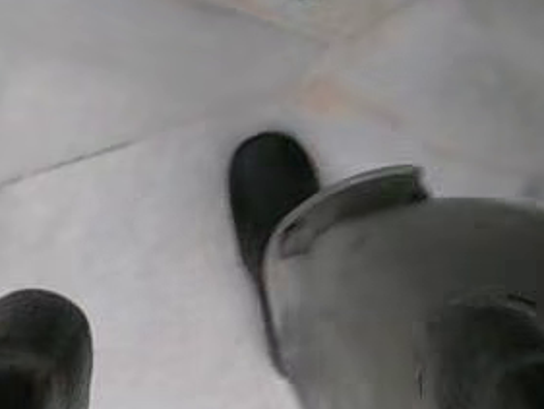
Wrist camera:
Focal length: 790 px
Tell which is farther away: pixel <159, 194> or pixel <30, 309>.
Pixel <159, 194>.
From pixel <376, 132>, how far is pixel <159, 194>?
6.6 inches.
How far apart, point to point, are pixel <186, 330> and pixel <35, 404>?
21.4 inches.
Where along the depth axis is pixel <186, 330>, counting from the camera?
23.9 inches.
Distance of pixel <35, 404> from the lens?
2.8 inches.
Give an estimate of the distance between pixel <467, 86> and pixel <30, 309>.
21.8 inches.
